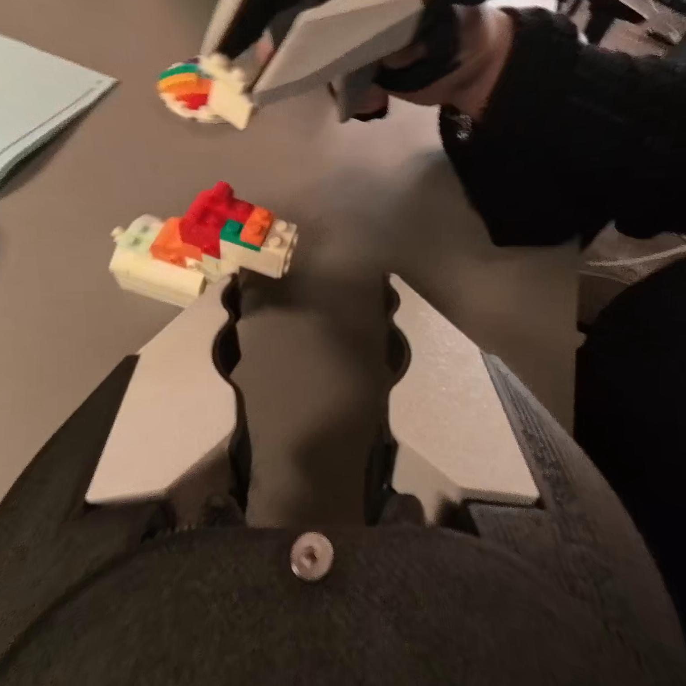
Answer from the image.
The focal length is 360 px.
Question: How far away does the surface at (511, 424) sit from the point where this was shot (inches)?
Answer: 3.1 in

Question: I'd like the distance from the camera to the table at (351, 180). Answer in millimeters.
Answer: 233 mm

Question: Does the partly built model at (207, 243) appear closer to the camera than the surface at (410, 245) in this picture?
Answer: yes

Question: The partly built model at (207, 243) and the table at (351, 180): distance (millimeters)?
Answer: 131 mm

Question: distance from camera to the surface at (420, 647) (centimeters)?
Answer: 4.7 cm

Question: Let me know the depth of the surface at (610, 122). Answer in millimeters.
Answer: 225 mm

